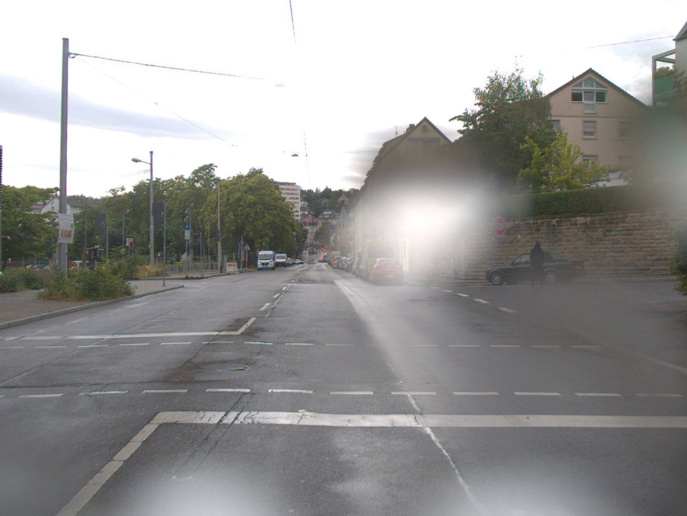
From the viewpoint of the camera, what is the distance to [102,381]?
900 centimetres

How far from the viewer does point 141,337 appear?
1365 cm

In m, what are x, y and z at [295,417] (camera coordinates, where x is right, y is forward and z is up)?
(-0.46, 6.99, -1.44)

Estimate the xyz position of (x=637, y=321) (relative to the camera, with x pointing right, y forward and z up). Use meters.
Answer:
(6.22, 15.51, -1.28)

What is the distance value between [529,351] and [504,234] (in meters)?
24.8

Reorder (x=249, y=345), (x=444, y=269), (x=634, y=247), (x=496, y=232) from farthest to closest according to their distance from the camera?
(x=444, y=269) → (x=496, y=232) → (x=634, y=247) → (x=249, y=345)

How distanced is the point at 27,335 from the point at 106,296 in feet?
28.3

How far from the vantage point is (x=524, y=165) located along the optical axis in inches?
1567

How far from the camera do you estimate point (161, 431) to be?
21.3 feet

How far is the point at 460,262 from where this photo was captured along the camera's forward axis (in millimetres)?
41006

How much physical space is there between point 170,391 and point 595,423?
4.58m

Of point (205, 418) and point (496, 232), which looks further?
point (496, 232)

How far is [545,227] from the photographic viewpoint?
1446 inches

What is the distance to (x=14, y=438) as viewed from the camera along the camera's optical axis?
21.2ft

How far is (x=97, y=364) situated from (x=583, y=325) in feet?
31.8

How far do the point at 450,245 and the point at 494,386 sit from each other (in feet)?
120

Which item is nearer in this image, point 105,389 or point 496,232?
point 105,389

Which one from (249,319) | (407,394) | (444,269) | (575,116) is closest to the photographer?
(407,394)

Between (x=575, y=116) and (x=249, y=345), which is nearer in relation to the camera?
(x=249, y=345)

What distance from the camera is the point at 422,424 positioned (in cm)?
677

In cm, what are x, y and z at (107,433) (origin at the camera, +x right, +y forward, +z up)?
(-207, 645, -147)

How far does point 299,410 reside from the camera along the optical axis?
24.0ft

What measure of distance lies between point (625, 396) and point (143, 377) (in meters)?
5.81
